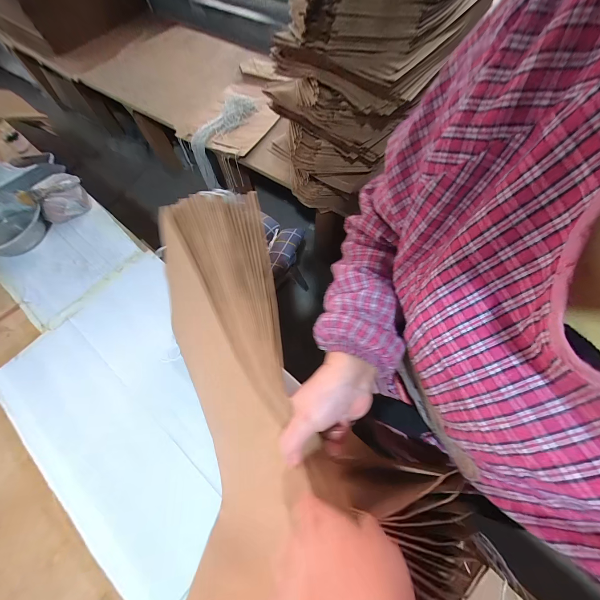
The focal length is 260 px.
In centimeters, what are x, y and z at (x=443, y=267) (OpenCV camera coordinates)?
(10.0, -2.3, 18.2)

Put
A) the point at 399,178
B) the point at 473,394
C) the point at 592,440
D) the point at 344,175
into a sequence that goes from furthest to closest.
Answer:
the point at 344,175, the point at 399,178, the point at 473,394, the point at 592,440

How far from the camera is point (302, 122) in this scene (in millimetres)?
825

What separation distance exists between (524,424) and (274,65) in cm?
102.5

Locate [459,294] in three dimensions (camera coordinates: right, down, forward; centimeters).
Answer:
(11.0, -0.4, 17.9)

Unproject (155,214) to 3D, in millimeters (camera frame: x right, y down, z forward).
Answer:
(-856, -504, 1535)

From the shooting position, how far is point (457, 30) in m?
0.73

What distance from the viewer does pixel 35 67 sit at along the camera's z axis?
176.6cm

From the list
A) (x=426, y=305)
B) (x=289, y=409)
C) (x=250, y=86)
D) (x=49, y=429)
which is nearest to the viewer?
(x=426, y=305)

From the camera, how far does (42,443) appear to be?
1.925 ft

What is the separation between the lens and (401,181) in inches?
9.16

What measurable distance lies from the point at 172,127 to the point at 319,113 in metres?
0.84

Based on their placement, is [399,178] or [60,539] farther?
[60,539]

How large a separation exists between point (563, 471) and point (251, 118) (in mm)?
1502

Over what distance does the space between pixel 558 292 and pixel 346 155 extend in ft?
2.75

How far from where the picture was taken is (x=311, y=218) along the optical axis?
5.371ft

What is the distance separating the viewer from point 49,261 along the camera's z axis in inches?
31.25

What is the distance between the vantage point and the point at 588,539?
148mm

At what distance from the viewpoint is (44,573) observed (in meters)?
0.49

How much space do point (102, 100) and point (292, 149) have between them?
1702 millimetres

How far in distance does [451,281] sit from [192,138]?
1.35m

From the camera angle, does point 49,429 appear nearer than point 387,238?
No

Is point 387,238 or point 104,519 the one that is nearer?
point 387,238
